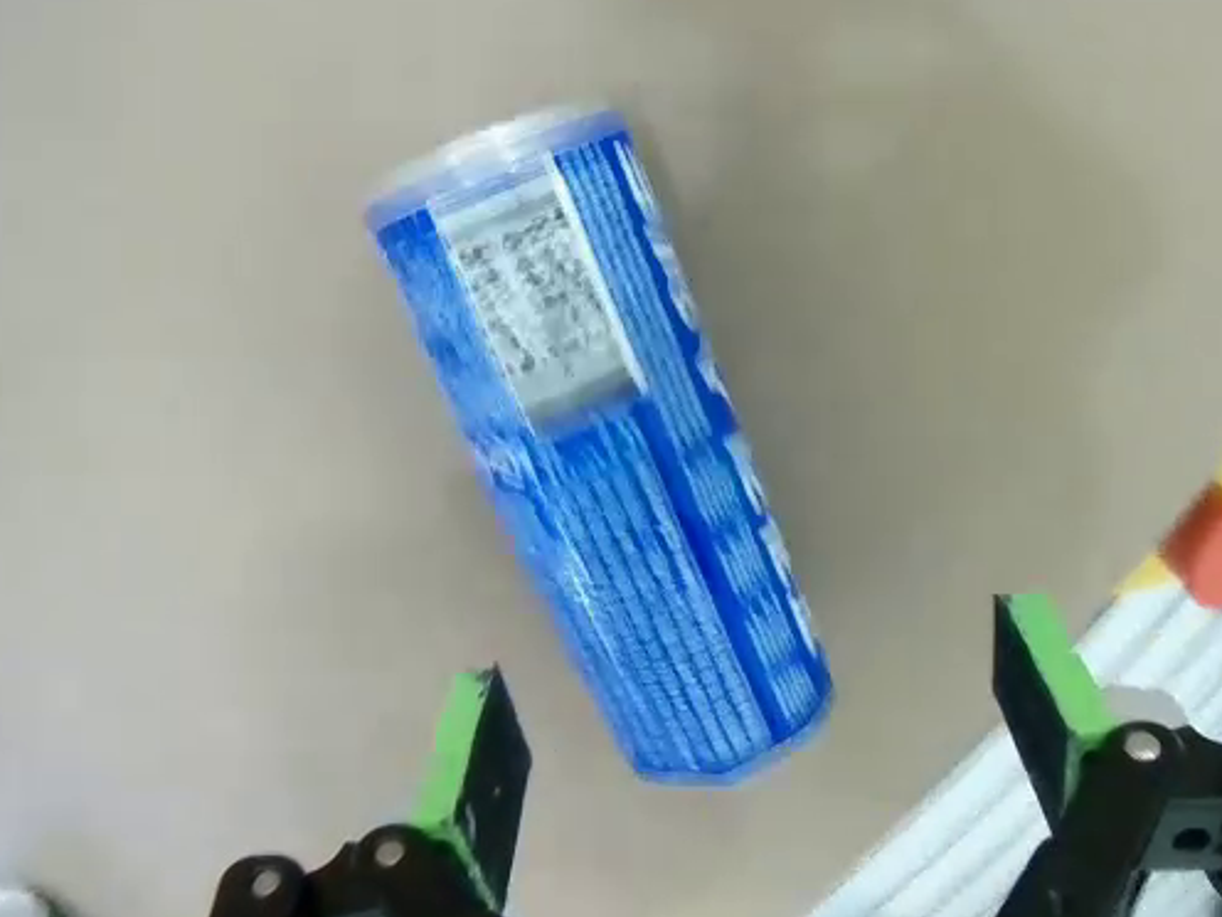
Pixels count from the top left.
(1) For a 8 centimeters opening, is the slim blue metal can narrow enough? True or false?
Solution: true
(2) In this picture, how far from the camera is the slim blue metal can in cm? Round it. Number only.
Solution: 16
(3) What's the real length of the slim blue metal can, longest dimension in cm? Round it. Number only.
Solution: 15
